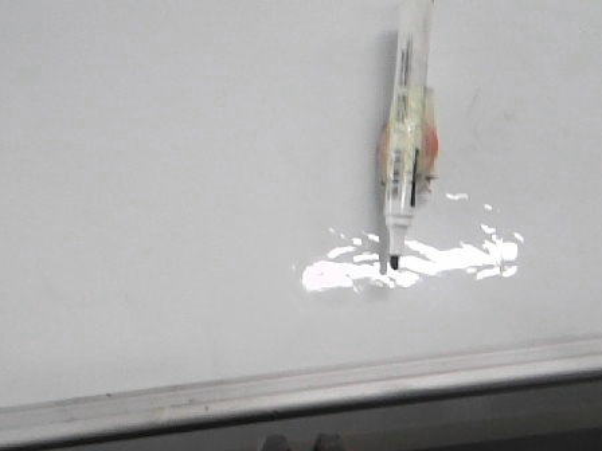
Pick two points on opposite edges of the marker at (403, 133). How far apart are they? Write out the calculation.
Physical size ≈ 2.7 cm
Opposite edges: (383, 132), (436, 136)
Size in pixels = √((436 - 383)² + (136 - 132)²) = 53 px
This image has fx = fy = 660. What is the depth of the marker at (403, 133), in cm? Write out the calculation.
Distance from the camera = focal length × physical size / size in pixels = 660 × 2.7 / 53 = 33.6 cm
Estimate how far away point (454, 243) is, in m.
0.343
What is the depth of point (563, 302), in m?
0.345
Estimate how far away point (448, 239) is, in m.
0.343
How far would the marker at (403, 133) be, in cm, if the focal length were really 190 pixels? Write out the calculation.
Distance from the camera = focal length × physical size / size in pixels = 190 × 2.7 / 53 = 9.7 cm
